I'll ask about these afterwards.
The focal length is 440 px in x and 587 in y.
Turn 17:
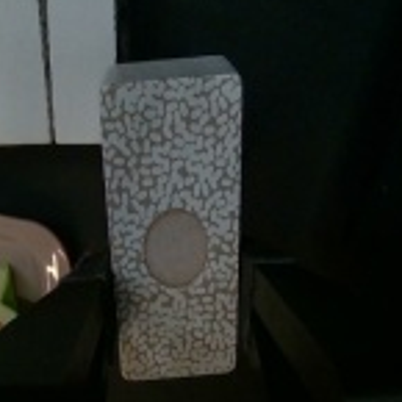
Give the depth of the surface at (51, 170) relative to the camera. ~7.1 inches
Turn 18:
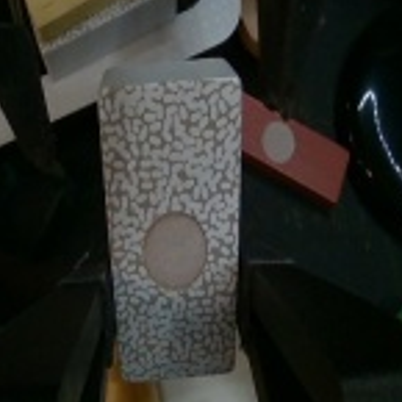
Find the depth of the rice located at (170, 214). ~4.6 inches
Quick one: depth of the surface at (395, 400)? ~3.0 inches
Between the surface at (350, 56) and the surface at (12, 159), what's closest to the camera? The surface at (12, 159)
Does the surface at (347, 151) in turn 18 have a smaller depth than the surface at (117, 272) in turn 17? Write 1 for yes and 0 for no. 0
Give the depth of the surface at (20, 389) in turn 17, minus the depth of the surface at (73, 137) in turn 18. -6.9 inches
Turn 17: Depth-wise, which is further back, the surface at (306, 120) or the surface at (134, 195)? The surface at (306, 120)
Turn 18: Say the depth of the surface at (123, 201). ~4.6 inches
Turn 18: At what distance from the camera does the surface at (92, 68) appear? ~8.6 inches
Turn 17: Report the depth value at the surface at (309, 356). ~3.4 inches
